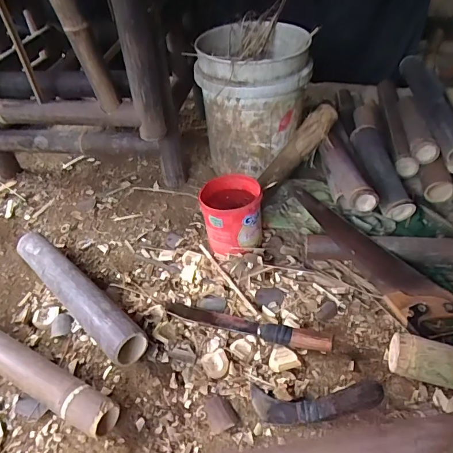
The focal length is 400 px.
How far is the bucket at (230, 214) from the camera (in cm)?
95.8
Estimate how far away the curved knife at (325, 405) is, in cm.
68.2
